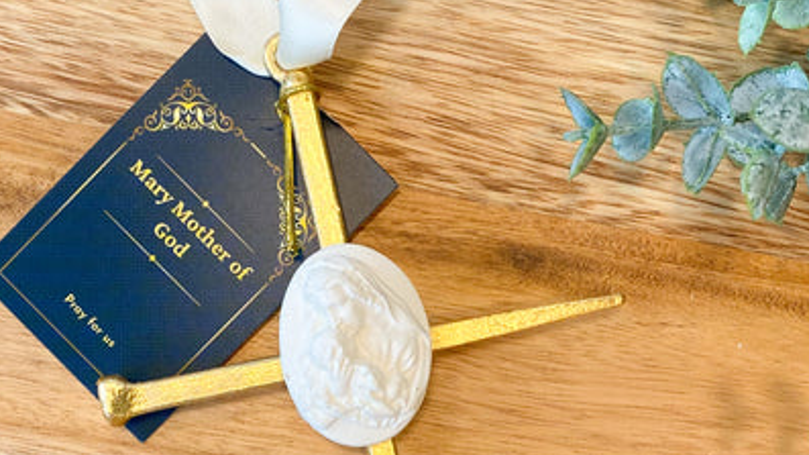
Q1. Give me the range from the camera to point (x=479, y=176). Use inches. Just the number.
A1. 13.6

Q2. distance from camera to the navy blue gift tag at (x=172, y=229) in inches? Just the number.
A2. 13.6

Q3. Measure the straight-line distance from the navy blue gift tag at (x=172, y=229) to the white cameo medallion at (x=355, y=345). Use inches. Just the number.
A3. 2.0

